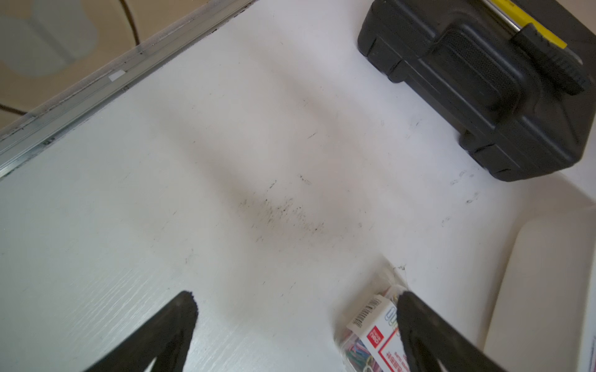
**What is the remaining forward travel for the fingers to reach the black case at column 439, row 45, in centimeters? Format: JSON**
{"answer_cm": 18.2}

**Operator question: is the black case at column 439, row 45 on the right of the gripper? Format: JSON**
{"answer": true}

